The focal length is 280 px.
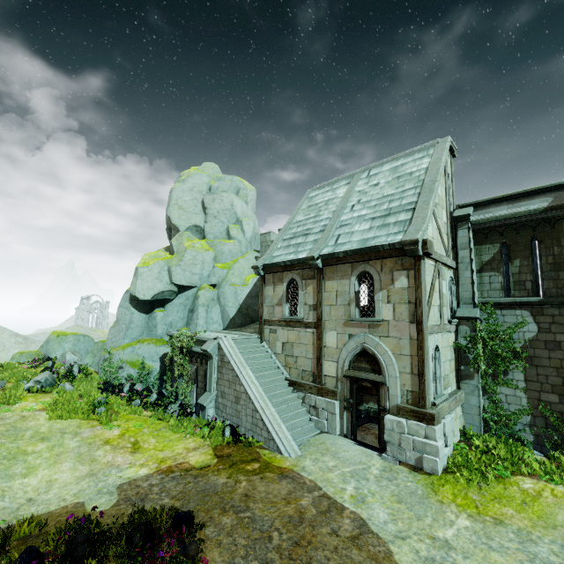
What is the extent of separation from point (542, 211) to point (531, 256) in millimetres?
1774

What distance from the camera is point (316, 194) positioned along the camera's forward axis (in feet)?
59.2

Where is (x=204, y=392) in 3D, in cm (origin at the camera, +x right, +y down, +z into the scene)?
(-398, 564, 1438)

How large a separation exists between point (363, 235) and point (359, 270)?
1.59 metres

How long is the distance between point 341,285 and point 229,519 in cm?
858

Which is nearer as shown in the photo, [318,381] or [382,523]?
[382,523]

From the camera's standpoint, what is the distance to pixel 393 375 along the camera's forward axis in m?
10.1

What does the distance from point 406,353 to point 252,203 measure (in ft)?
69.4

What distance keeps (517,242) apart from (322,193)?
33.1ft

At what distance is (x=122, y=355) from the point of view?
18594mm

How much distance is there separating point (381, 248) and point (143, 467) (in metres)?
11.1

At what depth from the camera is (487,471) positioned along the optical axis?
859 cm

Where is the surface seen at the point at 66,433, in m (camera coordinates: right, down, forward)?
(-7.78, 5.46, 10.19)

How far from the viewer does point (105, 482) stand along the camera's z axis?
27.3ft

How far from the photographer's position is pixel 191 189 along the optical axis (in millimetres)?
25234

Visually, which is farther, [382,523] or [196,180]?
[196,180]

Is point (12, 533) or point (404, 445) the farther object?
point (404, 445)

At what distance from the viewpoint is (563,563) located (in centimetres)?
581

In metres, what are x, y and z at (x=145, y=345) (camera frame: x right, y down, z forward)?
(-9.29, 4.30, 19.23)

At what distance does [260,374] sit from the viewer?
12891 millimetres

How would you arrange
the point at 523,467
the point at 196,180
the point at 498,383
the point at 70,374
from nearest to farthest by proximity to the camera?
1. the point at 523,467
2. the point at 498,383
3. the point at 70,374
4. the point at 196,180

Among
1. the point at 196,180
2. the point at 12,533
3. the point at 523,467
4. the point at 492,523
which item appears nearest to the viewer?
the point at 12,533

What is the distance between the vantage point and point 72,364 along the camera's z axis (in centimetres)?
1762
